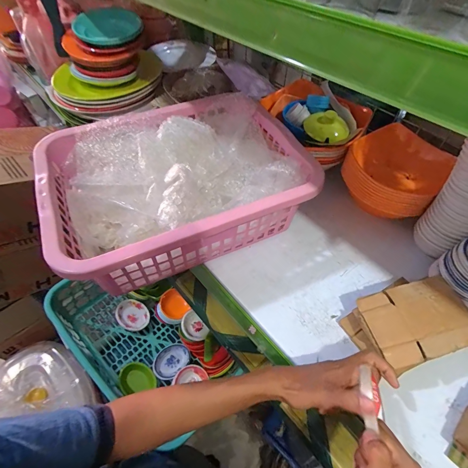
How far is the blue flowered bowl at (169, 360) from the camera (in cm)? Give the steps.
Edges: (155, 375), (185, 346)
Actual span ≈ 11.1 cm
Apparent span = sqrt((185 - 155)^2 + (375 - 346)^2) = 42 px
Focal length ≈ 280 px
Depth = focal length * actual span / apparent span = 280 * 11.1 / 42 = 74.0 cm
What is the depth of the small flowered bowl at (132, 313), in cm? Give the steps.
Edges: (114, 315), (150, 315)
Actual span ≈ 10.0 cm
Apparent span = 150 - 114 = 36 px
Depth = focal length * actual span / apparent span = 280 * 10.0 / 36 = 77.8 cm
